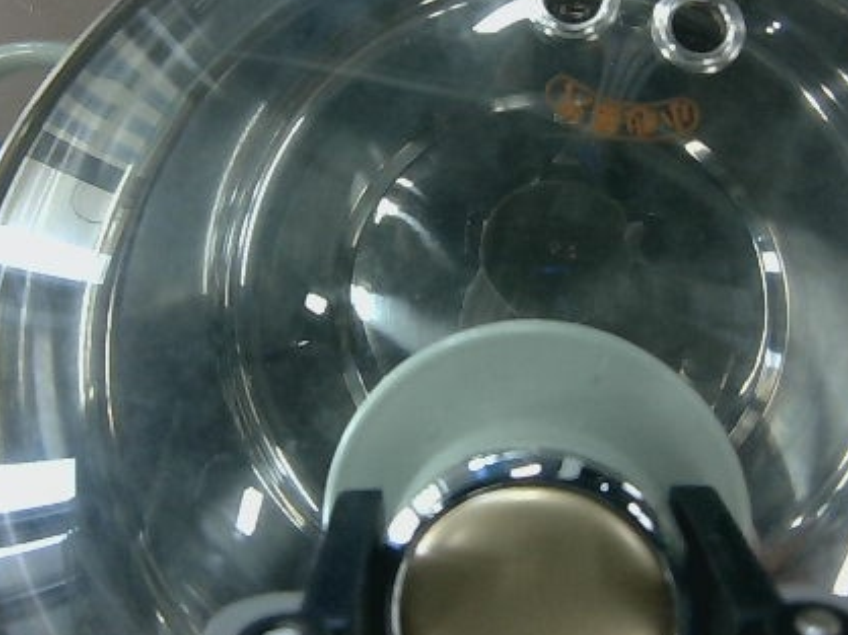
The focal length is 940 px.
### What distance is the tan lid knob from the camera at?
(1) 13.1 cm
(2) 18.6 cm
1

